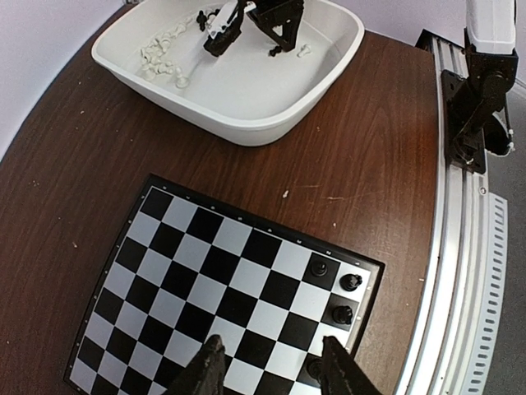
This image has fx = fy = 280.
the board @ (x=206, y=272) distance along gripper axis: 148 millimeters
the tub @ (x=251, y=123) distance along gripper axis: 194 millimeters
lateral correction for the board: Left
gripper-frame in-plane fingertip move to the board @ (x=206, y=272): Left 66 millimeters, down 82 millimeters
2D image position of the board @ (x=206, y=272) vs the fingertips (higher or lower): Higher
